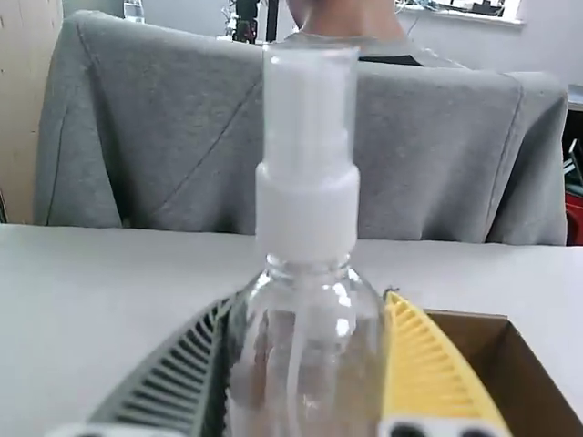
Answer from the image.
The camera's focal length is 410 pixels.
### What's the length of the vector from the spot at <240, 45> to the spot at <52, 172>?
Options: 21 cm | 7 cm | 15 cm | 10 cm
21 cm

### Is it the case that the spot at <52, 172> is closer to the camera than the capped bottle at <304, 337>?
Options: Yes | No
No

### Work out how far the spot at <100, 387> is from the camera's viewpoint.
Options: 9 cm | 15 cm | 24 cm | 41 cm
24 cm

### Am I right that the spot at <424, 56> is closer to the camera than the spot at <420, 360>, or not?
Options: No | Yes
No

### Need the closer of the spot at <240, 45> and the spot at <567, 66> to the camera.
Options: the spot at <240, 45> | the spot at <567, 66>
the spot at <240, 45>

